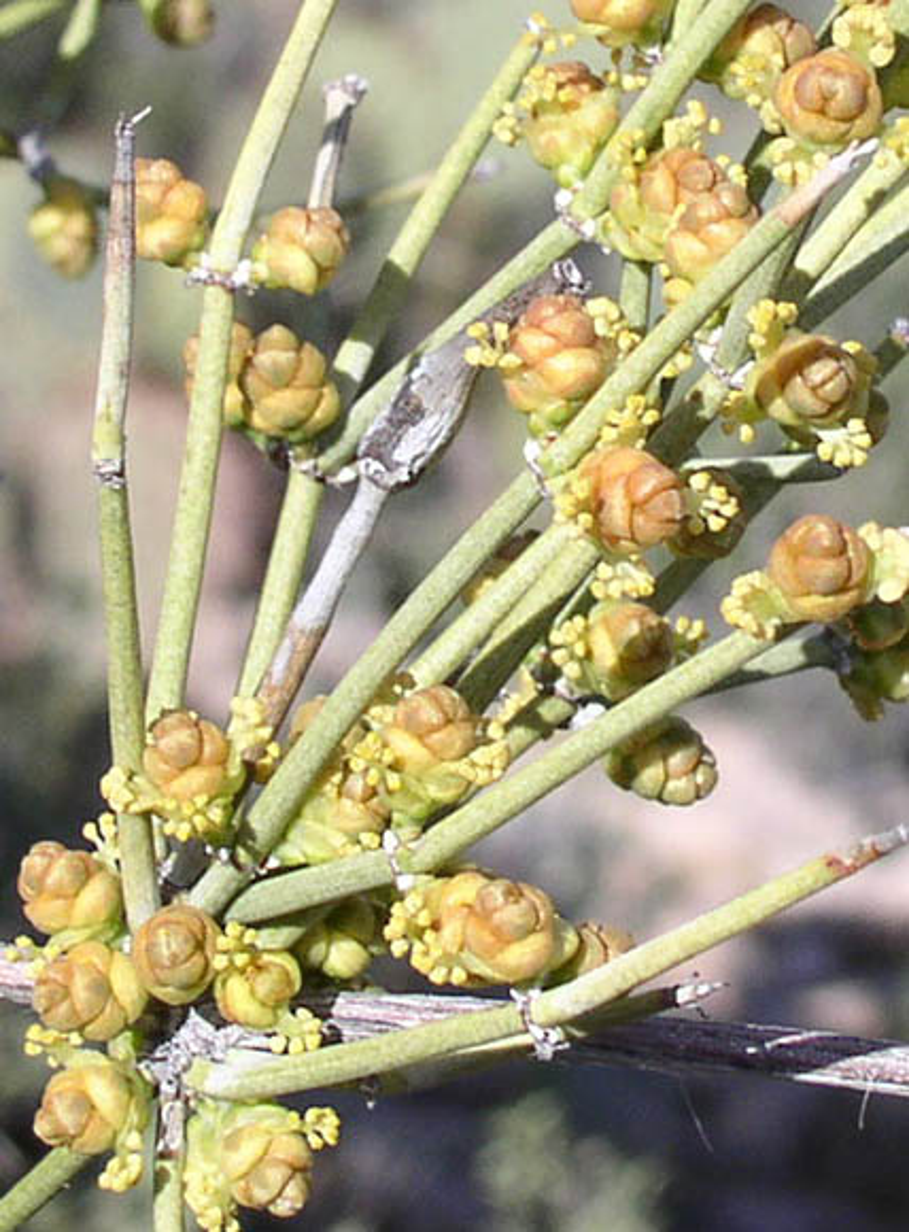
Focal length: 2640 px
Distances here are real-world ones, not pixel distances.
The distance separating the point at 317,857 and the point at 266,659 is roughly 17 millimeters.
From the viewpoint of this photo, the pale green stem segment at 117,527 is 165 millimeters away.
The depth of the point at 266,659 is 192 millimeters.
The distance from the camera to the point at 262,918 is 182 millimeters.
The point at 262,918 lies at a distance from the pale green stem segment at 117,527 of about 33 millimeters.
